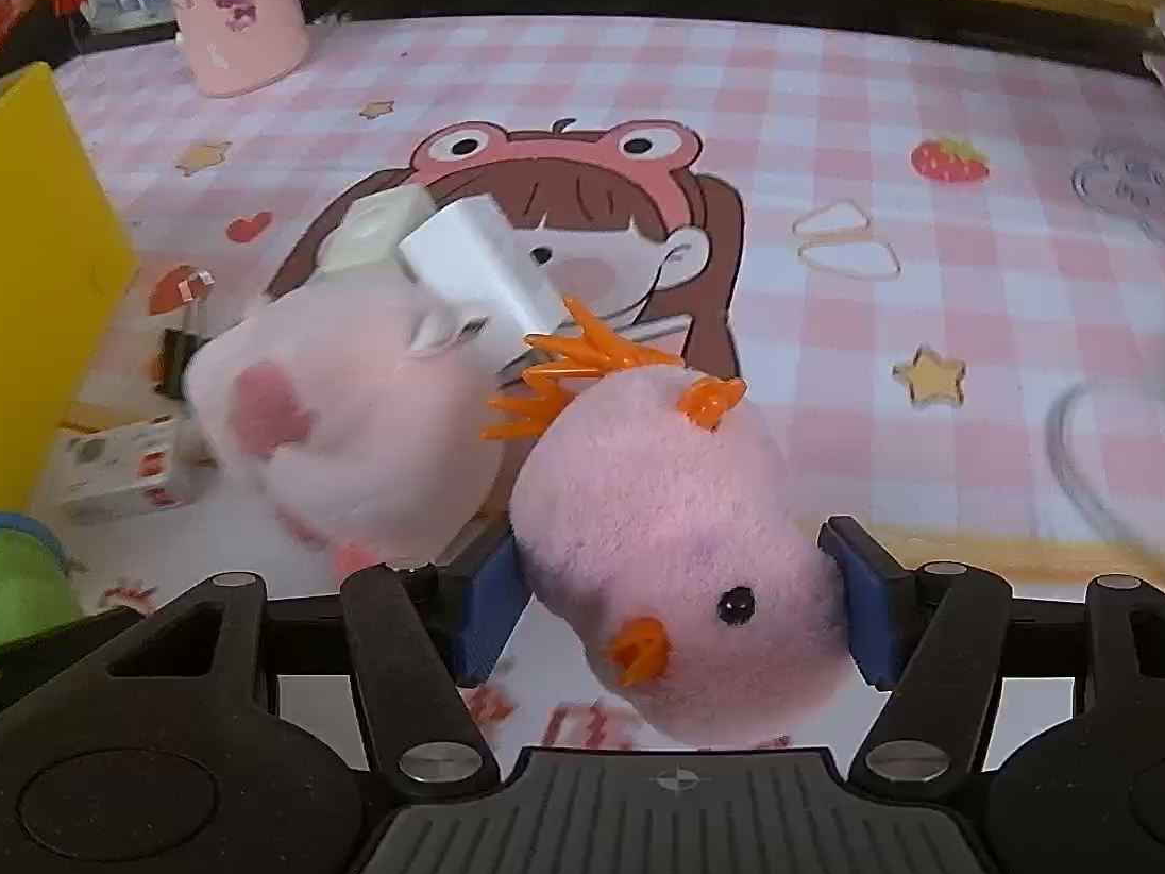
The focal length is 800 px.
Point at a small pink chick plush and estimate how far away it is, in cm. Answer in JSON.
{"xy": [656, 530], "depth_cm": 11.4}
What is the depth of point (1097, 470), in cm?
22.7
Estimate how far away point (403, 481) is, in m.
0.183
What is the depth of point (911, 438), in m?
0.242
